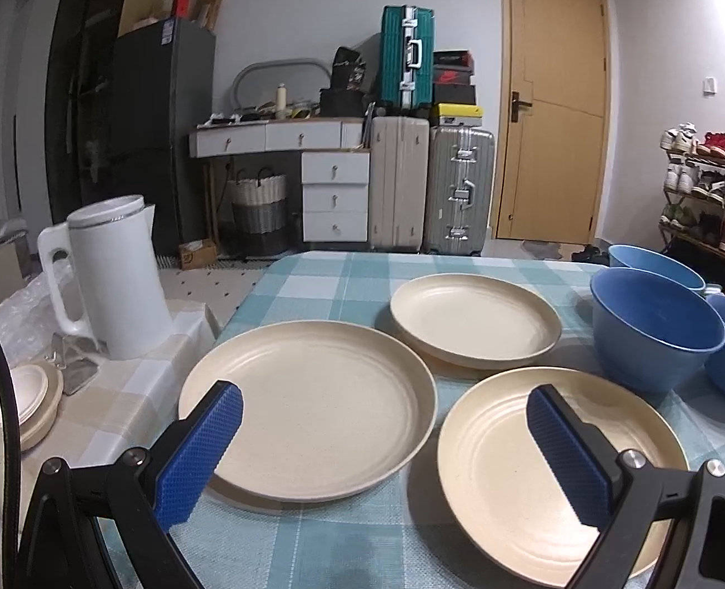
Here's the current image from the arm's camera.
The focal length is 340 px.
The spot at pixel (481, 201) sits six feet from the camera.
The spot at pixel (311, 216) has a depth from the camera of seven feet.
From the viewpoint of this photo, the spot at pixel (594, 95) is seven feet away.
